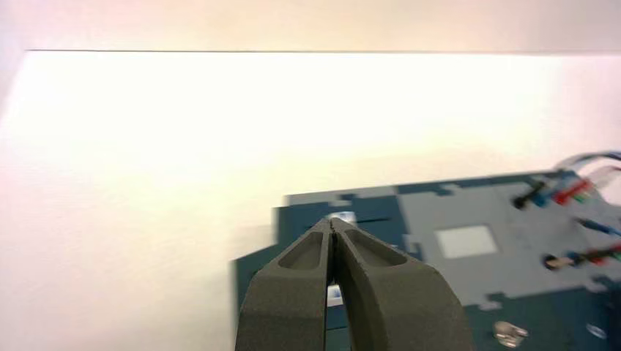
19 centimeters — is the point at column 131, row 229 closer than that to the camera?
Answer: no
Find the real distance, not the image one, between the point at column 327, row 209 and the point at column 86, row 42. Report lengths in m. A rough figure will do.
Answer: about 0.44 meters
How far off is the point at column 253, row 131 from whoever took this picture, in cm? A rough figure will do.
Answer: about 42 centimeters
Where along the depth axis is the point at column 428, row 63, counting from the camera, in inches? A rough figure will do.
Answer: about 21 inches
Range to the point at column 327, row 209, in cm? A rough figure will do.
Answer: about 27 centimeters
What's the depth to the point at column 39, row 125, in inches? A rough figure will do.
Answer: about 15 inches
